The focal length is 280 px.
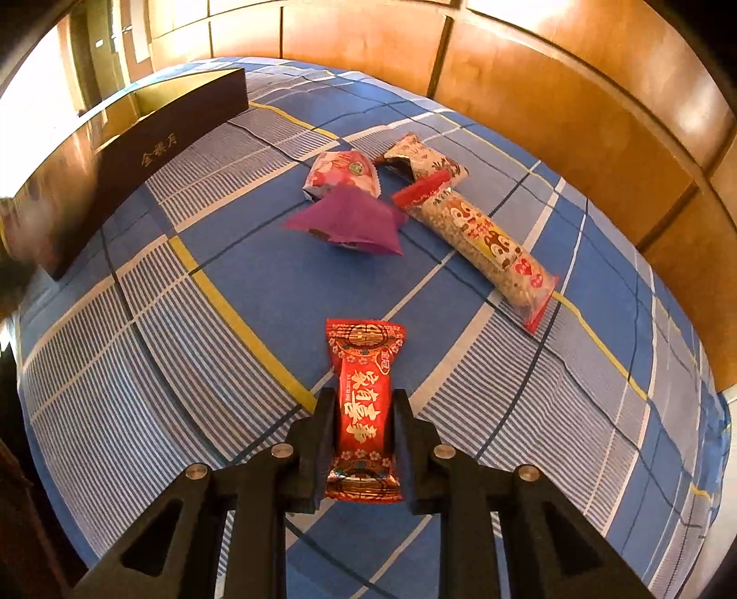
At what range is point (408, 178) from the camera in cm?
19.1

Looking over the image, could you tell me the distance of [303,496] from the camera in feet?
0.212

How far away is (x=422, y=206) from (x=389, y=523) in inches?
6.87

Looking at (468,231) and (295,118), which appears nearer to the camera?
(468,231)

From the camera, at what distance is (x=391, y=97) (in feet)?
0.908

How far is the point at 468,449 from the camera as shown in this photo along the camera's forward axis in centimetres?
11.8

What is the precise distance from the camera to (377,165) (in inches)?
7.79

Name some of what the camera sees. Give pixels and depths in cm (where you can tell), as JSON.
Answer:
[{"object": "red snack packet", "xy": [364, 406], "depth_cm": 10.5}, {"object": "long clear peanut bar", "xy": [484, 244]}, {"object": "purple packet", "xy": [350, 221], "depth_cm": 13.0}, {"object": "pink floral packet", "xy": [343, 173], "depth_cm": 15.7}, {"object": "brown-white packet", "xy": [415, 159], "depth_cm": 17.3}, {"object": "dark box wall", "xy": [138, 152]}]

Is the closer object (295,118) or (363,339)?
(363,339)

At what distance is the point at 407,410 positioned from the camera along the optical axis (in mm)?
102

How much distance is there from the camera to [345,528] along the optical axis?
0.095 meters

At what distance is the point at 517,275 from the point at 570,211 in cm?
17.7

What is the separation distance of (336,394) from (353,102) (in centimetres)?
31.8

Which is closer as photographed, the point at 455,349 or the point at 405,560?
the point at 405,560

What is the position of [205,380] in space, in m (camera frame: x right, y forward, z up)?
(-0.073, 0.116, -0.027)

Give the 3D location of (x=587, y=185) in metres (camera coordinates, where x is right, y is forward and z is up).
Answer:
(0.303, 0.259, 0.185)

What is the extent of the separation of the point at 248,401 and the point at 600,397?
0.213 metres

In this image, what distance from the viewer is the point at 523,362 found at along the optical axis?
14.1 cm
